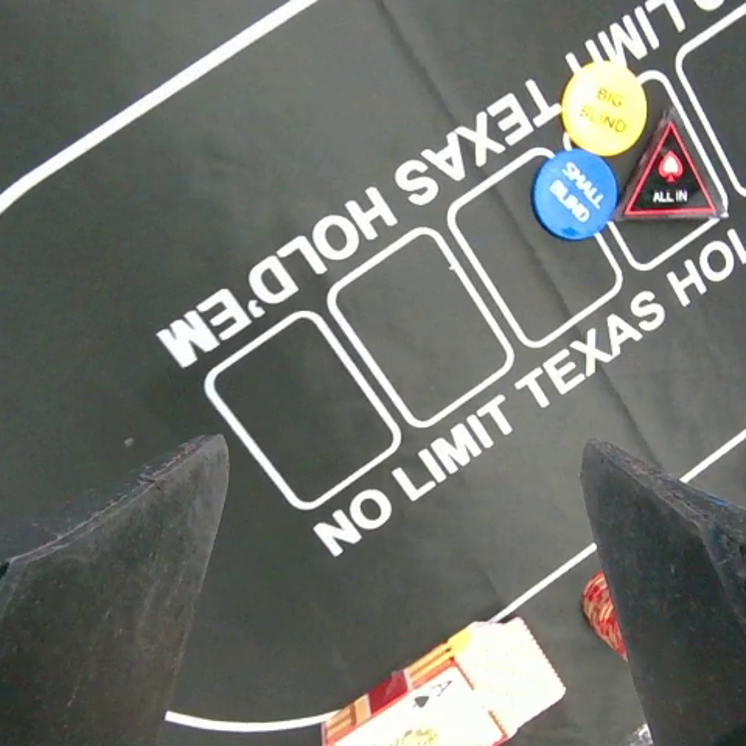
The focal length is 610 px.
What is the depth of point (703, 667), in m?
0.09
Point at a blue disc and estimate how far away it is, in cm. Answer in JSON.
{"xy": [575, 193], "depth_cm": 33.8}
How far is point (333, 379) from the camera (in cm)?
33.3
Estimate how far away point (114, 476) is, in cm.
32.1
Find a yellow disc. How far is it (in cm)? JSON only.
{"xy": [603, 101], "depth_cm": 33.3}
